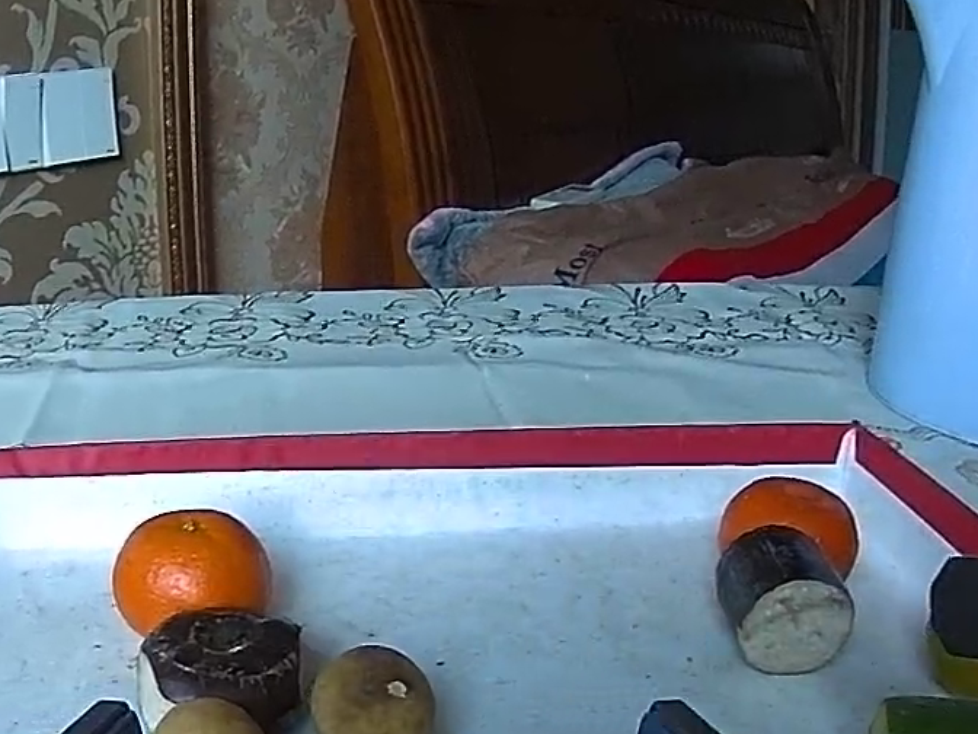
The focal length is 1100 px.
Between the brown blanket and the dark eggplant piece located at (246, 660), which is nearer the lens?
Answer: The dark eggplant piece is closest.
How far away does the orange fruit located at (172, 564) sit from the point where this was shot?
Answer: Roughly 28.2 cm.
